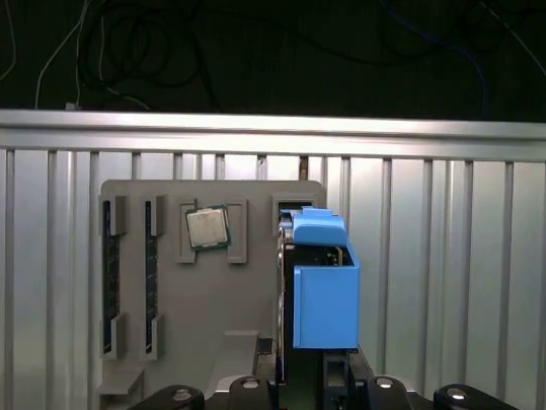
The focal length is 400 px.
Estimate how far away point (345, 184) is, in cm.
38.3
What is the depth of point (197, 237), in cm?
36.0
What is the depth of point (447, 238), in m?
0.386
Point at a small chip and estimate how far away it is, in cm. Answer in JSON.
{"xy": [207, 223], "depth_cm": 35.9}
